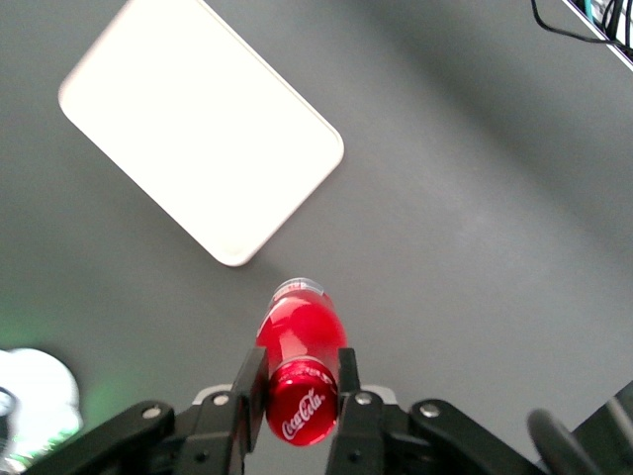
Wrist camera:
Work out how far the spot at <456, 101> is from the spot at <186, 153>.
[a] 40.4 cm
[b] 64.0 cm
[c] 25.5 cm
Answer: [a]
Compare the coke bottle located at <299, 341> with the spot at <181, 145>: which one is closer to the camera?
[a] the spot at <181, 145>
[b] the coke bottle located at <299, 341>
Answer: [b]
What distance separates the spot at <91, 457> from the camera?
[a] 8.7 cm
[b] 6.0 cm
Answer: [a]
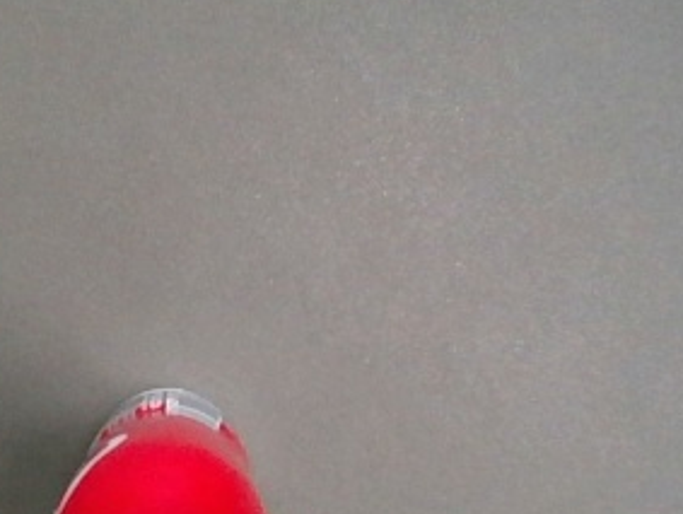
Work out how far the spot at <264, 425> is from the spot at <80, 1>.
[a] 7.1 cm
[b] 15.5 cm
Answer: [b]
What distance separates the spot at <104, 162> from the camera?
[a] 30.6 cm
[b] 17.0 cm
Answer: [a]
